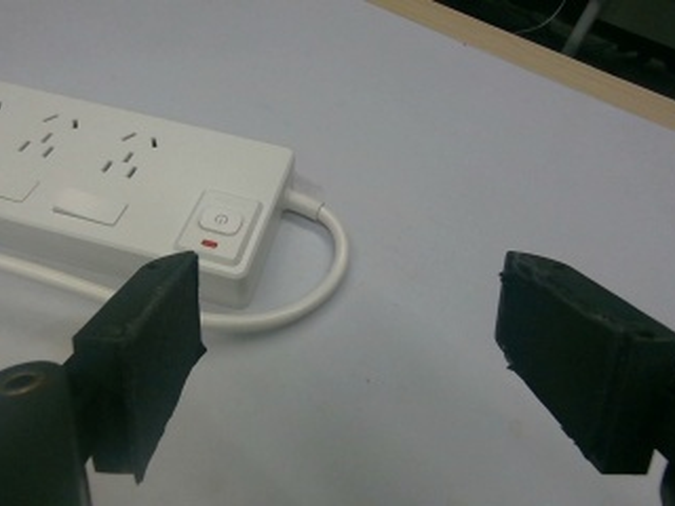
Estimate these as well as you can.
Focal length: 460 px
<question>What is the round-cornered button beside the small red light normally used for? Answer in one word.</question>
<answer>Switching</answer>
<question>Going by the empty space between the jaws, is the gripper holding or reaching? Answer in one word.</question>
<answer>Reaching</answer>
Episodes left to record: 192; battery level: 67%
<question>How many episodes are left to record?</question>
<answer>There are 192 episodes left to record.</answer>
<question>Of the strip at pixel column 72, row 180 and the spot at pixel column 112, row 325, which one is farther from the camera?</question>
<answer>the strip at pixel column 72, row 180</answer>
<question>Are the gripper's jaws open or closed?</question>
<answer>Wide open</answer>
